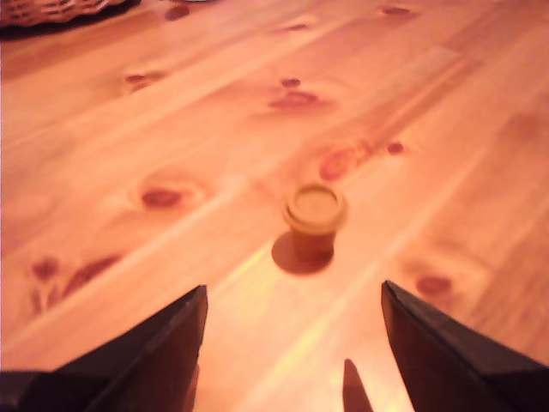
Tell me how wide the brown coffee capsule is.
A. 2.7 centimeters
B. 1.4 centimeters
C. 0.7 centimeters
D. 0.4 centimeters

A.

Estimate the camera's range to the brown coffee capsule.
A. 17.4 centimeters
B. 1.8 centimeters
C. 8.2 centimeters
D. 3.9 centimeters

A.

